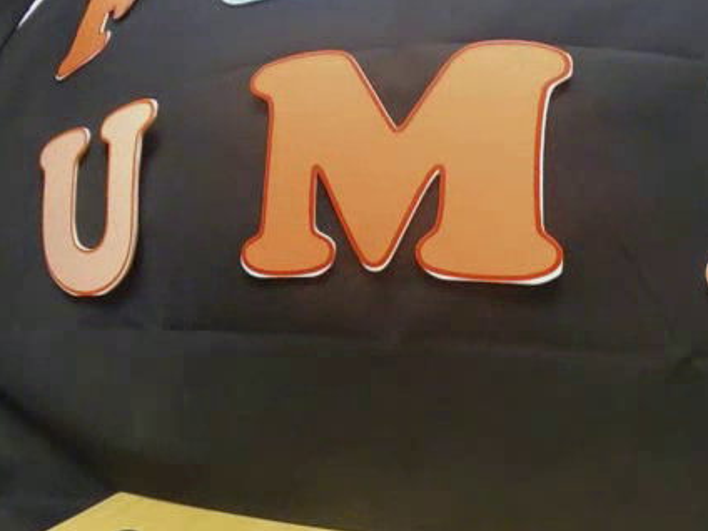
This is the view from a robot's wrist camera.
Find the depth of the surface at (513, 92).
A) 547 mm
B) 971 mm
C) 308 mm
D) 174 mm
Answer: A
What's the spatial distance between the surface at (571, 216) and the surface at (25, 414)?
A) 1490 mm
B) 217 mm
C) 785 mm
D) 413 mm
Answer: C
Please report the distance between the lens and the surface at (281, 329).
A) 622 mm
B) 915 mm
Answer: A
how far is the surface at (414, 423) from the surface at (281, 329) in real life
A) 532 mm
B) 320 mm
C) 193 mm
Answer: C
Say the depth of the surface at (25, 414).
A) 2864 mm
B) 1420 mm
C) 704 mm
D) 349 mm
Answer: C
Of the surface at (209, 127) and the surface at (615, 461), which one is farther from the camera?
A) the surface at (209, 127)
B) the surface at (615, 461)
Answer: A
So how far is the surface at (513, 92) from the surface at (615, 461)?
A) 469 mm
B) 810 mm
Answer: A
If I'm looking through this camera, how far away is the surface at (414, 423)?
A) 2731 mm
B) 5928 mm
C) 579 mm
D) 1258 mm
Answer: C
